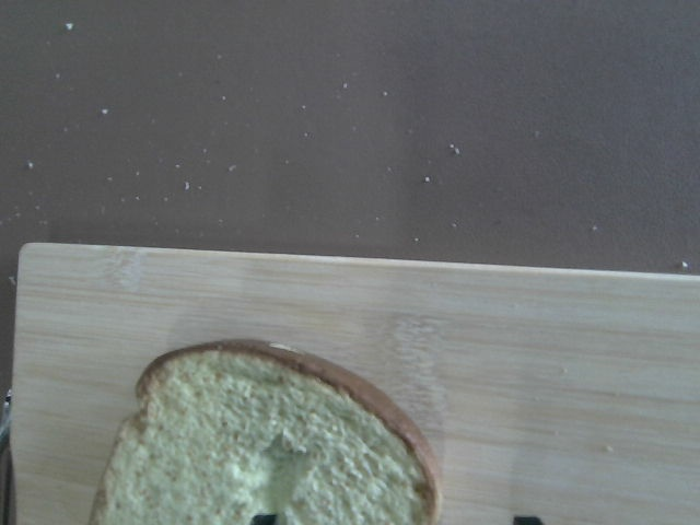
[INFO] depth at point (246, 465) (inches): 6.4
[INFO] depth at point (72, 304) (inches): 7.9
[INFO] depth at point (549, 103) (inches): 6.7
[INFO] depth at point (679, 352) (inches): 5.9
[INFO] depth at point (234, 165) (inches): 7.8
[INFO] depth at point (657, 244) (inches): 6.4
